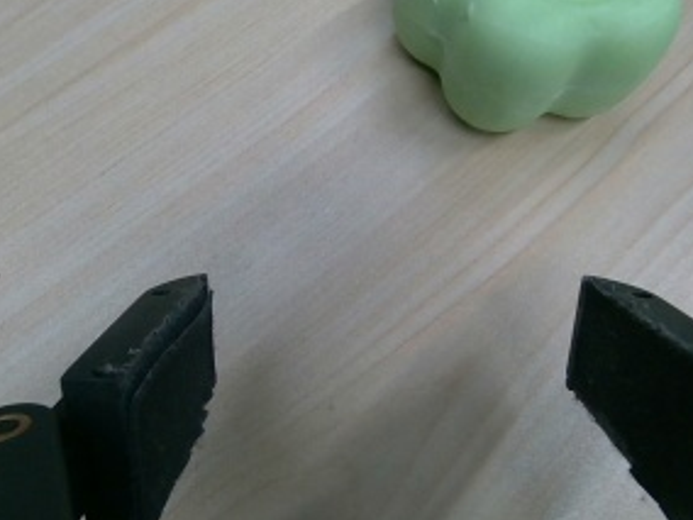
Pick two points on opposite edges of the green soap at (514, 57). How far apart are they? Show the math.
Real size ≈ 5.6 cm
Opposite edges: (416, 57), (660, 57)
Size in the image = 660 - 416 = 244 px
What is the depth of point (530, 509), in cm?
11.5
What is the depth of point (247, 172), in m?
0.14
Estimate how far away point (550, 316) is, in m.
0.13
